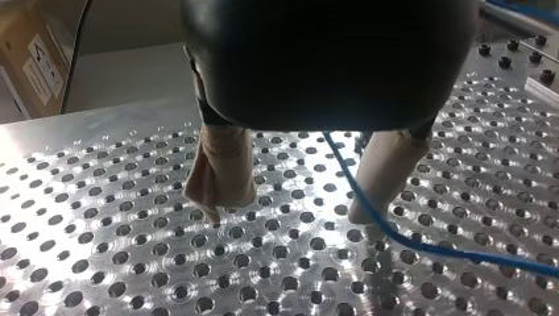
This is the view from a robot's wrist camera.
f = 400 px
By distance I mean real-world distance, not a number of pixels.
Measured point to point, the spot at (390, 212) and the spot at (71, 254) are 17 cm apart.
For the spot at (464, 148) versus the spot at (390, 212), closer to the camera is the spot at (390, 212).
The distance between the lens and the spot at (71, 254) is 21 cm.
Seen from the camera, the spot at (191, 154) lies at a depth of 28 cm.
